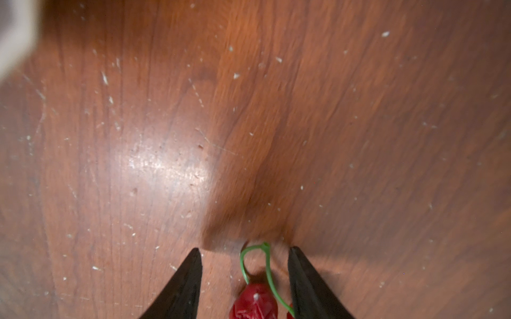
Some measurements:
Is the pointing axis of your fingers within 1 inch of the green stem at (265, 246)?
yes
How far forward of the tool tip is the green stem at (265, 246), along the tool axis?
About 0.2 inches, forward only.
